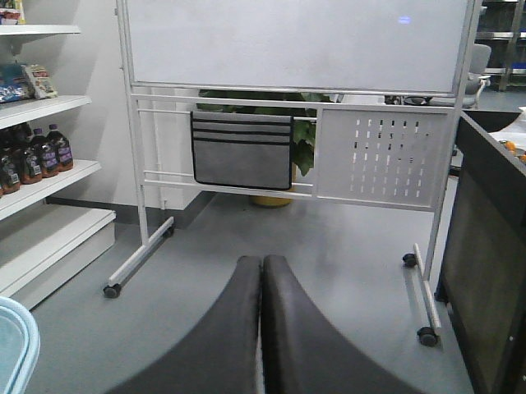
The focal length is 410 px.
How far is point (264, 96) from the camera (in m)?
1.736
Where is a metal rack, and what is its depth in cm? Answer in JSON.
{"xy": [382, 155], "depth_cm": 145.9}
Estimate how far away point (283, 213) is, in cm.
238.6
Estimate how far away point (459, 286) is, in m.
1.369
